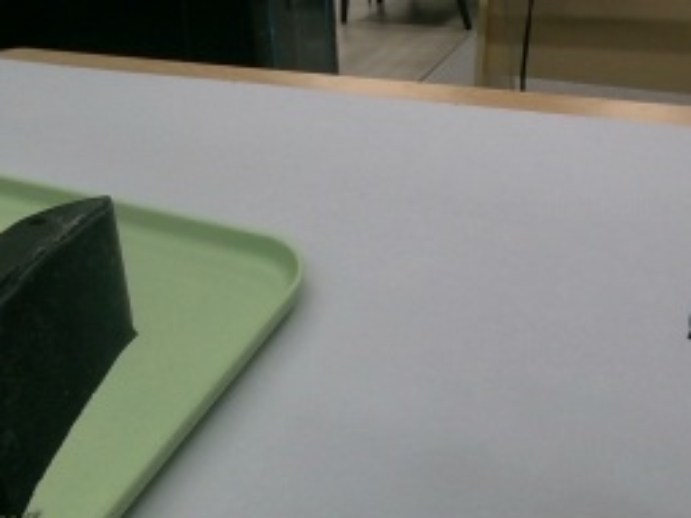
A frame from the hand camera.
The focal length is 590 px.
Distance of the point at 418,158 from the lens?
Around 0.375 m.
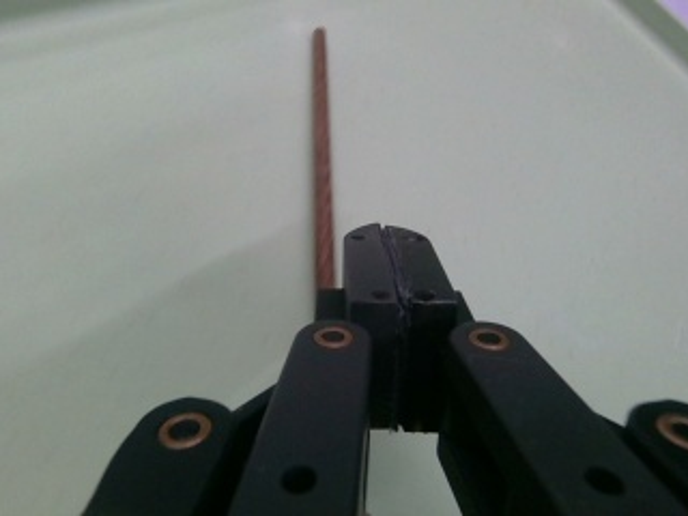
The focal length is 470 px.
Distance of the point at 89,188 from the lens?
Around 0.128 m.
